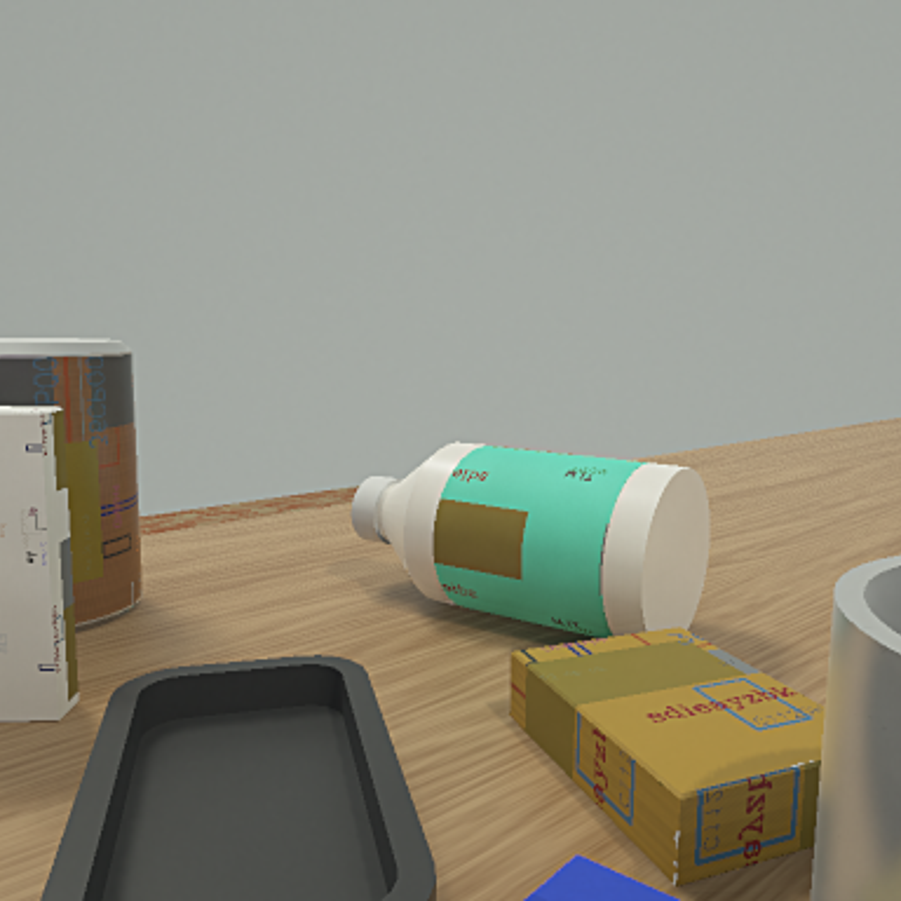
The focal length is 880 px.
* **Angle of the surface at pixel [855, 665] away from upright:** 0 deg
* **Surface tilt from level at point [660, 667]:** 0 deg
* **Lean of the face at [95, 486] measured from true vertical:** 0 deg
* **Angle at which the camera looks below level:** 8 deg
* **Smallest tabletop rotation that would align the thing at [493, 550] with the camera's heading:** 54 deg
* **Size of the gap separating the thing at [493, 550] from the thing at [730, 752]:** 1.4 cm
